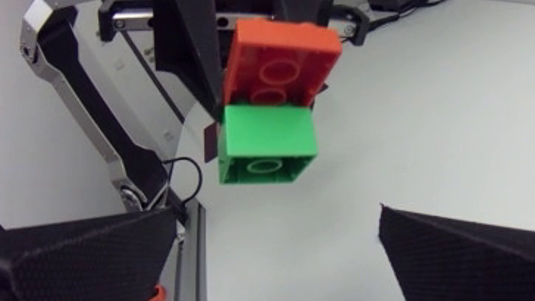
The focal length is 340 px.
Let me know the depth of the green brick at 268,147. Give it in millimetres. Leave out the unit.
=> 108
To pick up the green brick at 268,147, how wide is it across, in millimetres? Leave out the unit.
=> 32
